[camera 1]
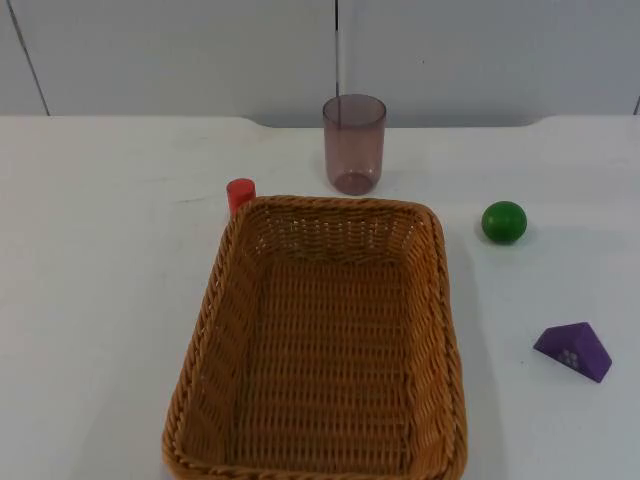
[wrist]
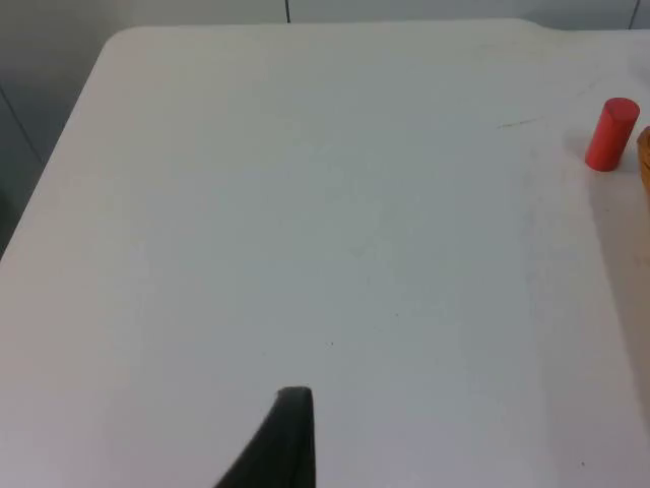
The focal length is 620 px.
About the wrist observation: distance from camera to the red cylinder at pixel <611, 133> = 0.546 m
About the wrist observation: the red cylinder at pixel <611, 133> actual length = 0.066 m
